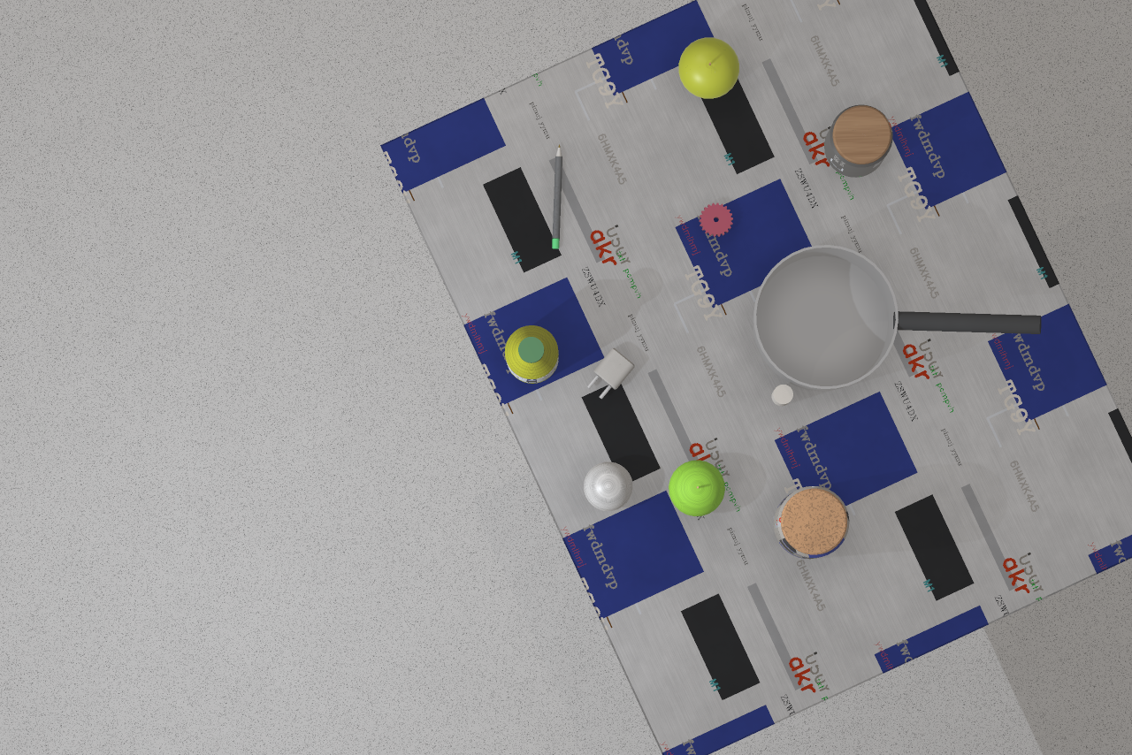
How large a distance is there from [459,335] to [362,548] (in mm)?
317

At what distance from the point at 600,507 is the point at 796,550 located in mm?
244

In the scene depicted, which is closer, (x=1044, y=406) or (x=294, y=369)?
(x=1044, y=406)

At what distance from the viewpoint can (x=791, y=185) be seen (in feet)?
17.007

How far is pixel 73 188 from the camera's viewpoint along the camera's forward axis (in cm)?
587.0

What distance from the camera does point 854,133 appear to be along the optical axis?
5046mm

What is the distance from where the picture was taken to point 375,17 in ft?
19.295

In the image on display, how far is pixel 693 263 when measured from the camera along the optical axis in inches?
203.89

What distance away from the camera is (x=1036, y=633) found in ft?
19.135

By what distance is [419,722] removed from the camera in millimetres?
5828

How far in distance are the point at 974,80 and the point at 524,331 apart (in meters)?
1.071

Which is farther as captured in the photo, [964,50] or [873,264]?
[964,50]

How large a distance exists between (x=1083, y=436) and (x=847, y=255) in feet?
1.183

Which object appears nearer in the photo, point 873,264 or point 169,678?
point 873,264

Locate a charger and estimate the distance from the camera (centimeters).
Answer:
[612,370], 514.9 centimeters

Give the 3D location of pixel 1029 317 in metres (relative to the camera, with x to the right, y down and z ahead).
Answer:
(0.542, -0.070, 5.053)

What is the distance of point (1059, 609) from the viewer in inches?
229.69

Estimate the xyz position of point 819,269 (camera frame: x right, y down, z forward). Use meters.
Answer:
(0.303, -0.130, 5.174)

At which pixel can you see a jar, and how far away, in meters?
[858,141], 5.046 meters
